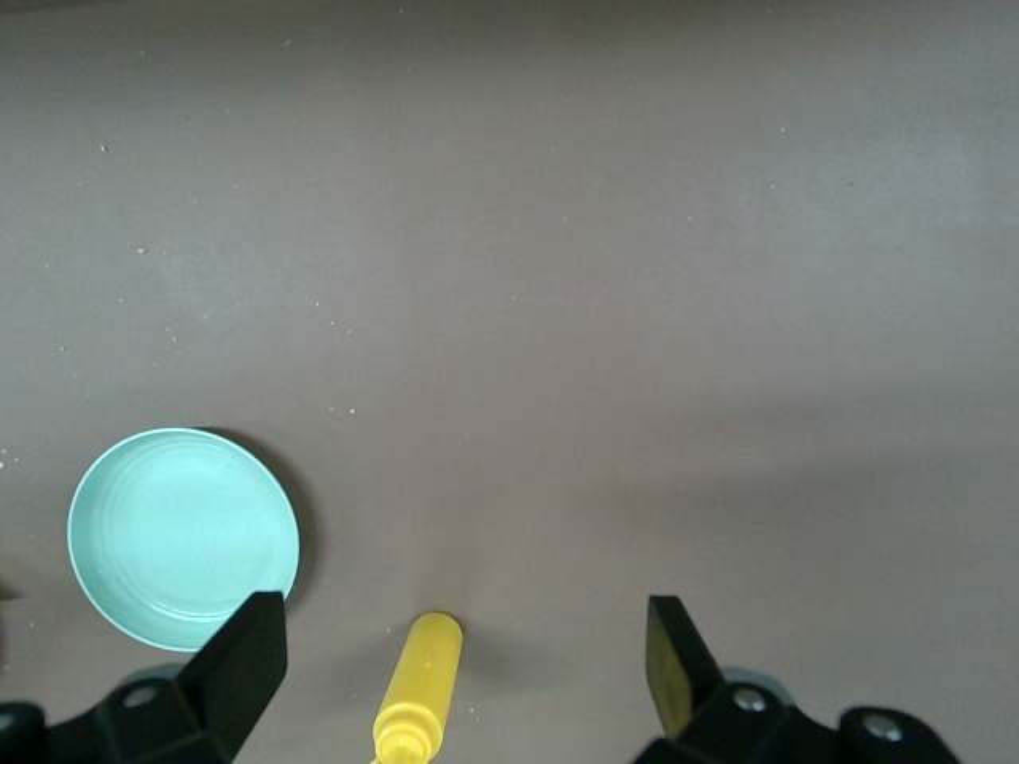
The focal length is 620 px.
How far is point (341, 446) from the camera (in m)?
0.536
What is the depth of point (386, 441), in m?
0.535
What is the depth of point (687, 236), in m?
0.512
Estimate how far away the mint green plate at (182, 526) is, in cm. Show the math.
Actual size ~ 19.4 cm
Opposite edges: (85, 591), (272, 476)
Size in the image = sqrt((272 - 85)**2 + (591 - 476)**2) = 220 px
Distance from the camera = focal length * actual size / size in the image = 620 * 19.4 / 220 = 54.7 cm
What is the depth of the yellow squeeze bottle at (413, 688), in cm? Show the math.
Actual size ~ 4.5 cm
Opposite edges: (390, 683), (451, 697)
Size in the image = sqrt((451 - 390)**2 + (697 - 683)**2) = 63 px
Distance from the camera = focal length * actual size / size in the image = 620 * 4.5 / 63 = 44.3 cm
